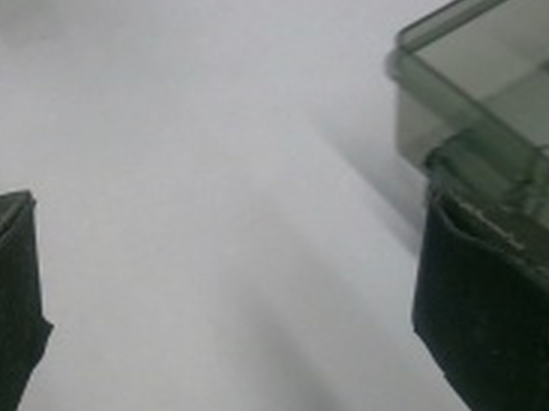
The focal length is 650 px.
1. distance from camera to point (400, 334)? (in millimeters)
Roughly 167 mm.
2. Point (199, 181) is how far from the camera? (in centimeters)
It's roughly 20.3 cm from the lens.
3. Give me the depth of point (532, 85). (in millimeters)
I'd say 210 mm.
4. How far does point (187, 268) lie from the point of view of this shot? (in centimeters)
18.5 cm, roughly.
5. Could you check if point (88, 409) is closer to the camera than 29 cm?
yes
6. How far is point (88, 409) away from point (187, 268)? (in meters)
That's roughly 0.048 m.
